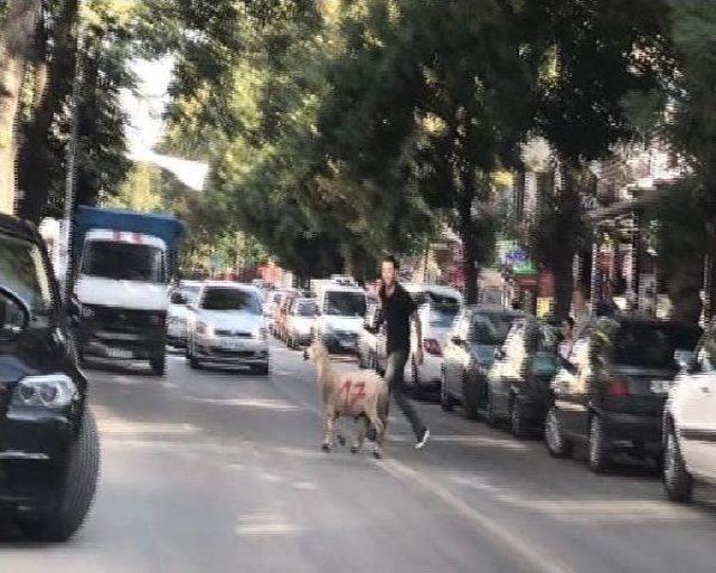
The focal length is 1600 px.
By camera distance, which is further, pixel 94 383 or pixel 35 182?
pixel 35 182

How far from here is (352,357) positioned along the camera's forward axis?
44125 millimetres

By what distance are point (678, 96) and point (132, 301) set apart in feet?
53.5

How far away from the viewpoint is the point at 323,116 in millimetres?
34562

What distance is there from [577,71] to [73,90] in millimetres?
17107

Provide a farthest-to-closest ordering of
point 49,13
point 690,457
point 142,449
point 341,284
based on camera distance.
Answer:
point 341,284
point 49,13
point 142,449
point 690,457

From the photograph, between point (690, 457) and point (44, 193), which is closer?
point (690, 457)

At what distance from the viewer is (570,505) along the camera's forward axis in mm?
12711

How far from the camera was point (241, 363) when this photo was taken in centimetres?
3212

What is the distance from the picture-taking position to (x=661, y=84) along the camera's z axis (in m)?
15.2

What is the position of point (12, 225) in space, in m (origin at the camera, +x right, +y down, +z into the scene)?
(-2.22, -0.39, 10.27)

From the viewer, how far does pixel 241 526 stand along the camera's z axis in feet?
34.2

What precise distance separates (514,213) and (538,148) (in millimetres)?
3761

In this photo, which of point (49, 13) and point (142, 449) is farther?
point (49, 13)

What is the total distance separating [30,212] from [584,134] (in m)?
14.2

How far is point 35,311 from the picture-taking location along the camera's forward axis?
377 inches

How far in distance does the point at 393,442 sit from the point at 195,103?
18.9 meters

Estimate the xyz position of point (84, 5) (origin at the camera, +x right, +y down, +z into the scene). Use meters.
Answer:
(-4.89, -5.03, 28.55)

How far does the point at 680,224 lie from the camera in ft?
65.8

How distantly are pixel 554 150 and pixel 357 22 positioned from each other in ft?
27.4

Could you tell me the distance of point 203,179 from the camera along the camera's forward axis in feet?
257

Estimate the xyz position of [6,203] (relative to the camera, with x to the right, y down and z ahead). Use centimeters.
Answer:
(-590, -140, 2677)

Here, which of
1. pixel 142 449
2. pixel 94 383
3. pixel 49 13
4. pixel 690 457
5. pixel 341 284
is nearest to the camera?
pixel 690 457
